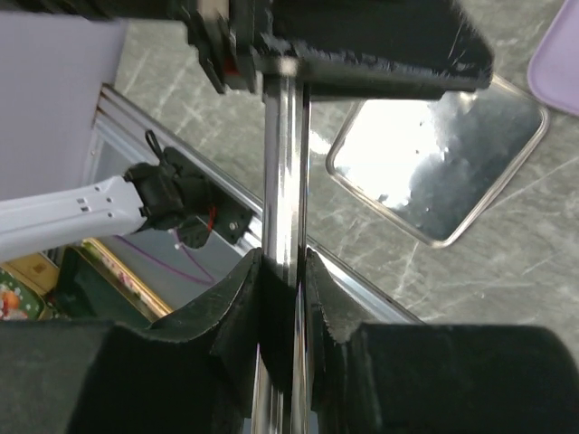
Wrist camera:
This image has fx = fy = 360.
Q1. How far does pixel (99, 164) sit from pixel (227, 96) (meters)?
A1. Roughly 0.342 meters in a straight line.

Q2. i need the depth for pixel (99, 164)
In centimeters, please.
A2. Close to 69.8 centimeters.

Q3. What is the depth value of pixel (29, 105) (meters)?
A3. Looks like 0.571 meters.

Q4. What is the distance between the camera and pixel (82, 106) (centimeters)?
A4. 64.4 centimeters, roughly.

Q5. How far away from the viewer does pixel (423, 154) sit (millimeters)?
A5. Looks like 410 millimeters.

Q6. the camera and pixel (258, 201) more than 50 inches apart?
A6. No.

